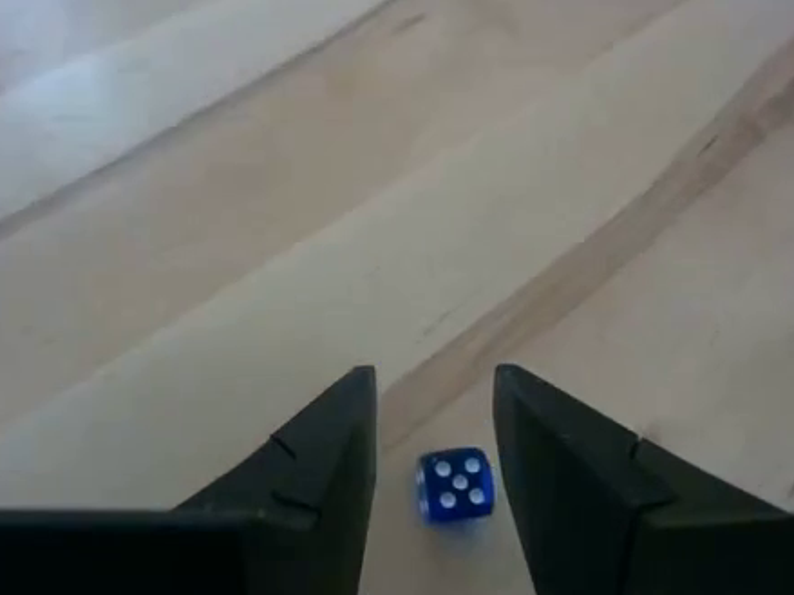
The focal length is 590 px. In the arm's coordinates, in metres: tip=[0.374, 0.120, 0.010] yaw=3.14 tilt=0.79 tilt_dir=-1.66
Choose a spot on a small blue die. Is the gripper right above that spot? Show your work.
Small blue die: pixel (454, 485)
Where the gripper would land: (420, 418)
Offset right in the picture ≈ 0.006 m
Offset up in the picture ≈ -0.016 m
Picture right, in the arm's axes = (cos(yaw), sin(yaw)) = (cos(3.14), sin(3.14)) = (-1.000, 0.002)
Picture up, in the arm's axes = (-sin(yaw), cos(yaw)) = (-0.002, -1.000)
Move = offset right × picture right + offset up × picture up = 0.006 × (-1.000, 0.002) + (-0.016) × (-0.002, -1.000) = (-0.006, 0.016) m
New position = tip + move = (0.374, 0.120) + (-0.006, 0.016) = (0.368, 0.136) m
Length of the move = √((-0.006)² + 0.016²) = 0.017 m
Lined up (within 0.02 m)? 0.017 < 0.02, so yes
